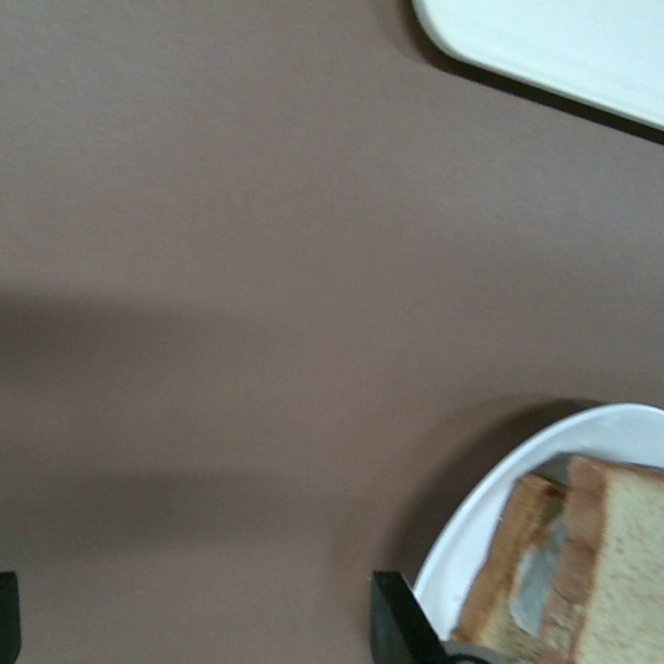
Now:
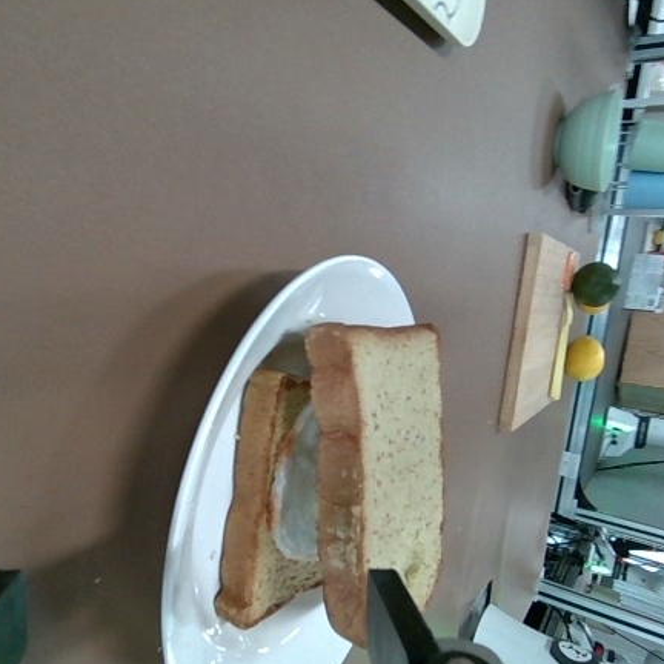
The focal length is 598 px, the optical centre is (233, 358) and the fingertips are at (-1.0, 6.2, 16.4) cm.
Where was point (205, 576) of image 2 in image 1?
[446, 610]
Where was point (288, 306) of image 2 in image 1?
[563, 434]
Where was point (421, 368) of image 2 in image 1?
out of view
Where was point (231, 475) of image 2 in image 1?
[487, 544]
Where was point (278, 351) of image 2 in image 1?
[551, 463]
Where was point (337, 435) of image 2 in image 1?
[579, 545]
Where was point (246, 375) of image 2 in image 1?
[517, 475]
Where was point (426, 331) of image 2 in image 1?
out of view
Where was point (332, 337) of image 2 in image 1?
[591, 469]
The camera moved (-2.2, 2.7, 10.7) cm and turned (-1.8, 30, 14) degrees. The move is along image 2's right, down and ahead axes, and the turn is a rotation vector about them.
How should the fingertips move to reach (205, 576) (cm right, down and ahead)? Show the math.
Match in image 1: (446, 610)
Lens distortion: small, but the point shifts too little to triangulate reliably
Depth ≈ 24.9 cm
Right of the camera = (x - centre x) * depth / focal length = (205 - 233) * 24.9 / 598 = -1.2 cm
Down from the camera = (y - centre y) * depth / focal length = (576 - 358) * 24.9 / 598 = 9.1 cm
From the fingertips = (right, down, depth) - fingertips = (-1.2, 9.1, 24.9) - (-1.0, 6.2, 16.4) = (-0.2, 2.9, 8.5) cm
Is that point where the fingertips would close? no
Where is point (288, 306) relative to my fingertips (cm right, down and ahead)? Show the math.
Match in image 1: (563, 434)
Lens distortion: small
Without the rotation = (563, 434) rotated by (1.8, -30, -14) degrees = (229, 370)
Disparity in y = 370 - 306 = 64 px
Pixels from centre = 370 - 358 = 12 px
Depth = (focal length * move down - pixels from centre * move ahead) / disparity = (598 * 2.7 - 12 * 10.7) / 64 = (1614.6 - 128.4) / 64 = 1486.2 / 64 = 23.2 cm
Right of the camera = (x - centre x) * depth / focal length = (288 - 233) * 23.2 / 598 = 2.1 cm
Down from the camera = (y - centre y) * depth / focal length = (306 - 358) * 23.2 / 598 = -2.0 cm
From the fingertips = (right, down, depth) - fingertips = (2.1, -2.0, 23.2) - (-1.0, 6.2, 16.4) = (3.1, -8.2, 6.8) cm
Is that point where the fingertips would close? no
